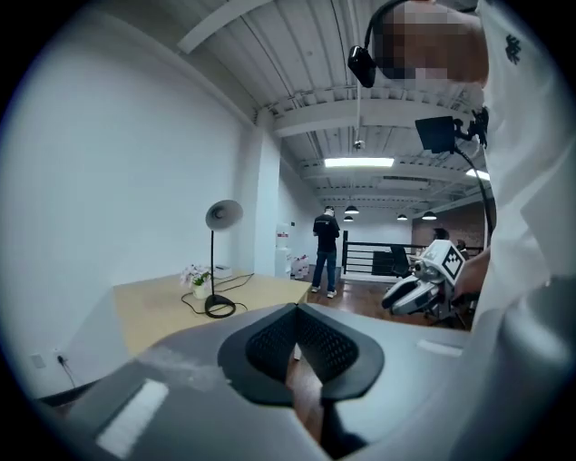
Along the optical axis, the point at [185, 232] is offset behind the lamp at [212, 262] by 37 centimeters.
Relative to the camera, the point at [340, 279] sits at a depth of 304 centimeters.
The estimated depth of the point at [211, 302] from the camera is 57 centimeters.
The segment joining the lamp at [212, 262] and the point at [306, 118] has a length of 205 centimeters.
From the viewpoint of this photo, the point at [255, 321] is 7 centimeters away.
